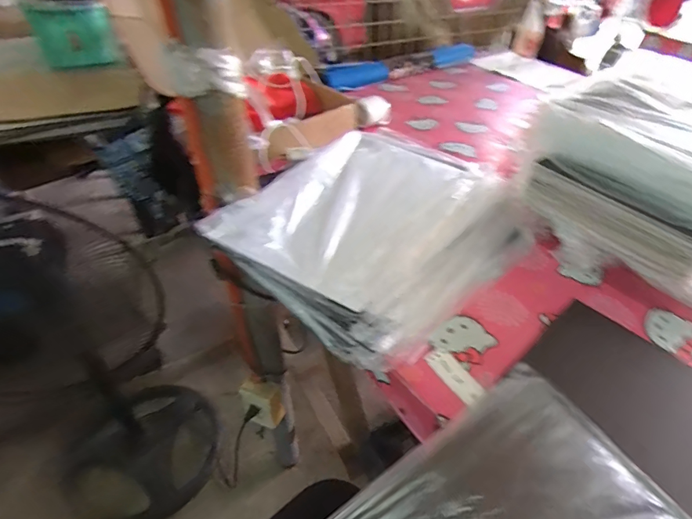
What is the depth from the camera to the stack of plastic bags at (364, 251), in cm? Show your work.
Edge pixels: (321, 343), (505, 181)
Real span parallel to the image plane ≈ 37.8 cm
Span in the image = √((505 − 321)² + (343 − 181)²) = 245 px
Focal length ≈ 420 px
Distance = focal length × real span ÷ span in the image = 420 × 37.8 ÷ 245 = 64.8 cm
